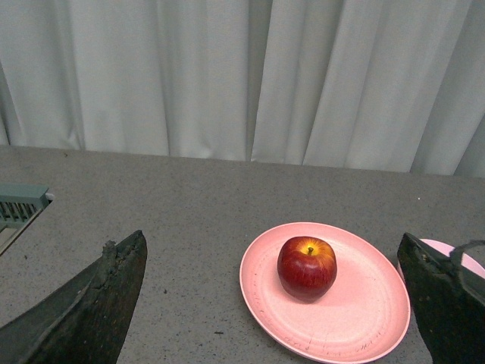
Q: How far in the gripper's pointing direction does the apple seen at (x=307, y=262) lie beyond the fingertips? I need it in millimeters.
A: 200 mm
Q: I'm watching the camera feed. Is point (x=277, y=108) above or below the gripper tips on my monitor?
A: Above
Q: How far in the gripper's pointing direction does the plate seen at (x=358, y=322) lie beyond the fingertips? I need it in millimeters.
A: 168 mm
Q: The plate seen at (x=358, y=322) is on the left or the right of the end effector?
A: Right
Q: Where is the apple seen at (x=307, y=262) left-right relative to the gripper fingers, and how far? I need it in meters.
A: Right 0.071 m
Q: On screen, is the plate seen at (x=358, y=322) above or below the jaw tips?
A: Below
